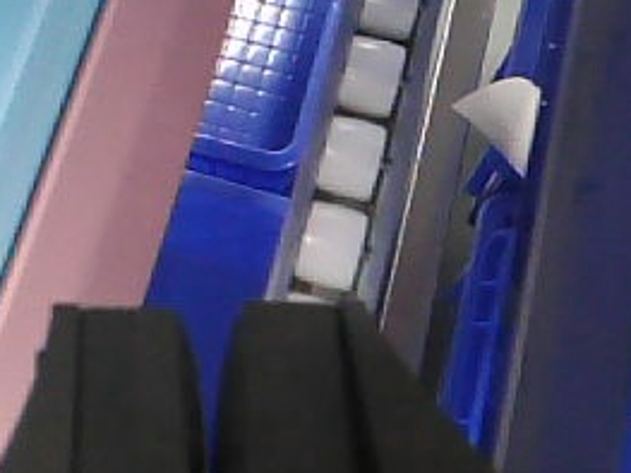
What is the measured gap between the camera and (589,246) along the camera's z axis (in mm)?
408

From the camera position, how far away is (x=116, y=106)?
1.039 feet

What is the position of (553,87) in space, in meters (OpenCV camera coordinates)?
(0.086, -0.054, 0.435)

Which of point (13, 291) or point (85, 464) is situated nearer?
point (85, 464)

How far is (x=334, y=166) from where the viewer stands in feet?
1.44

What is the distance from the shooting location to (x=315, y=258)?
0.43 metres

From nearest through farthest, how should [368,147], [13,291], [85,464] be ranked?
[85,464]
[13,291]
[368,147]

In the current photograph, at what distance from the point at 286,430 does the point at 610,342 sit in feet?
1.03

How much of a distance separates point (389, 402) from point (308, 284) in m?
0.33

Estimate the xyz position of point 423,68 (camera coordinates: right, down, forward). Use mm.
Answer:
(43, -66, 465)

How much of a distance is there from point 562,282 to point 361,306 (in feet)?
0.98

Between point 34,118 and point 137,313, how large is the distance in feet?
0.57

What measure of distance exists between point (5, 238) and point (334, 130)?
0.629 ft

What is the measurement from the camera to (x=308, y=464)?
97 mm

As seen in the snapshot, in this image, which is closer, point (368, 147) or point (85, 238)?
point (85, 238)

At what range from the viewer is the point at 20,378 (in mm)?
292

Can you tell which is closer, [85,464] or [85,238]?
[85,464]

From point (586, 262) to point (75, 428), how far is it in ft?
1.07

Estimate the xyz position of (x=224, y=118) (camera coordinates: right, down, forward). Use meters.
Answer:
(-0.064, -0.083, 0.839)

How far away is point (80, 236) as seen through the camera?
1.022 ft

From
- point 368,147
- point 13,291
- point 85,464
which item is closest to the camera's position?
point 85,464

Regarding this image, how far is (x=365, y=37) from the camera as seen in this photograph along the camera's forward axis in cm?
46.3

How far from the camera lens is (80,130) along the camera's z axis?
29.6cm
